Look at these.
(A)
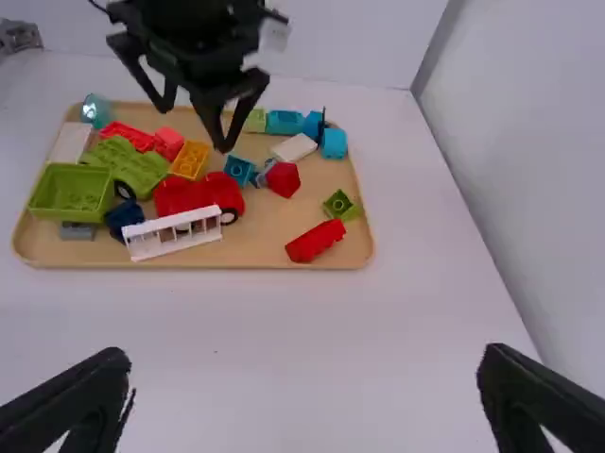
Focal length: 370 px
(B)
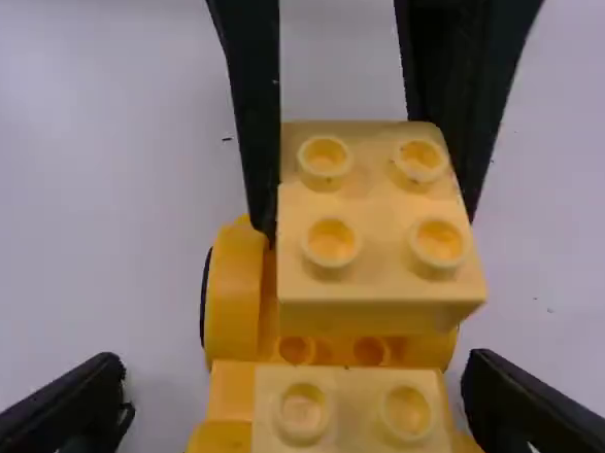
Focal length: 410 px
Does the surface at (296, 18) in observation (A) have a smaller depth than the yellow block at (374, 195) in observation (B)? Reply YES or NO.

NO.

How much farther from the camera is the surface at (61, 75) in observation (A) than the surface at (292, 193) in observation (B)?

47.8 cm.

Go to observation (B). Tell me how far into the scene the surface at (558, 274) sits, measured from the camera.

Approx. 13.3 cm.

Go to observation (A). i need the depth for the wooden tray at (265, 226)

Approx. 43.8 cm.

